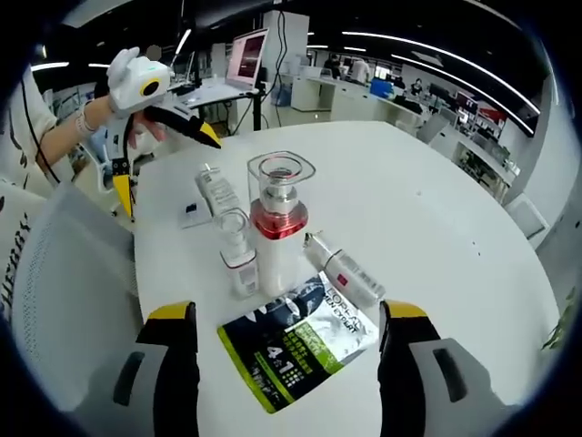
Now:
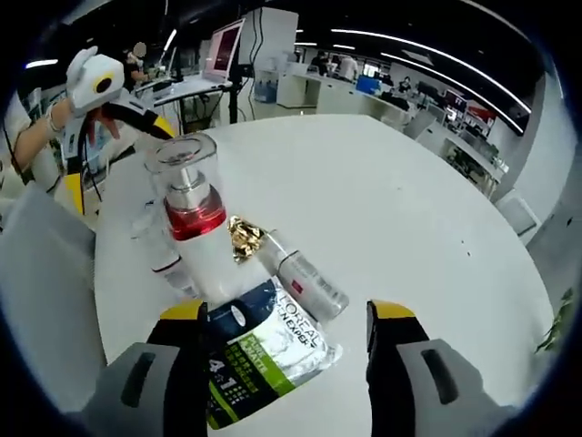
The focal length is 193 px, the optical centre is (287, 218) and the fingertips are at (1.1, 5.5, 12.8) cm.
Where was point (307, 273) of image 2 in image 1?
[350, 268]
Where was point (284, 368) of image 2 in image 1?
[333, 350]
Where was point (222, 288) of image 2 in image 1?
[280, 282]
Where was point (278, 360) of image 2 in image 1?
[329, 343]
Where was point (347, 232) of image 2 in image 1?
[378, 234]
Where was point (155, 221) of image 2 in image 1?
[199, 223]
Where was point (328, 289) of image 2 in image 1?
[368, 281]
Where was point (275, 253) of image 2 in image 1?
[322, 252]
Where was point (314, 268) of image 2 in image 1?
[356, 264]
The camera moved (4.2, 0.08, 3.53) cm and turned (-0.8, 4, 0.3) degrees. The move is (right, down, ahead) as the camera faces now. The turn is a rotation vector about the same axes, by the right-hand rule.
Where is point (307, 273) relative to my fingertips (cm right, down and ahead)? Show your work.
Same point in image 1: (350, 268)
Lens distortion: too large to triangulate
Depth ~ 19.2 cm
Right of the camera = (x - centre x) * depth / focal length = (307 - 287) * 19.2 / 193 = 2.0 cm
Down from the camera = (y - centre y) * depth / focal length = (273 - 218) * 19.2 / 193 = 5.5 cm
Offset = (right, down, depth) - fingertips = (2.0, 5.5, 19.2) - (1.1, 5.5, 12.8) = (0.9, 0.0, 6.4) cm
Between the fingers? no
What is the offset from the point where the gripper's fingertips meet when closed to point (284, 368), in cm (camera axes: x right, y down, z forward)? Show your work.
Same point in image 1: (333, 350)
Lens distortion: too large to triangulate
Depth ~ 14.0 cm
Right of the camera ~ -0.3 cm
Down from the camera ~ 13.9 cm
Offset = (right, down, depth) - fingertips = (-0.3, 13.9, 14.0) - (1.1, 5.5, 12.8) = (-1.4, 8.4, 1.2) cm
Between the fingers? no
